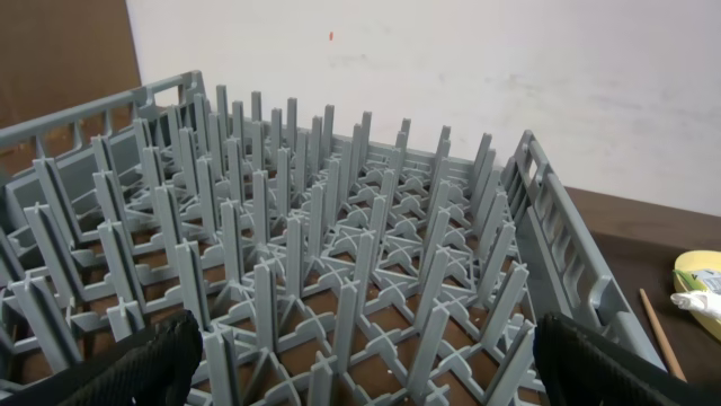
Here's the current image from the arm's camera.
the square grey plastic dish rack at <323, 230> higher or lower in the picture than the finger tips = higher
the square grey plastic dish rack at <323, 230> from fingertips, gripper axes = left by 0.038 m, down by 0.106 m, forward by 0.234 m
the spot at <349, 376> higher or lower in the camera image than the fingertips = lower
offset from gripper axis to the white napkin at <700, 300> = right by 0.300 m, down by 0.147 m
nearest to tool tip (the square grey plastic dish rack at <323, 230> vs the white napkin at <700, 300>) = square grey plastic dish rack
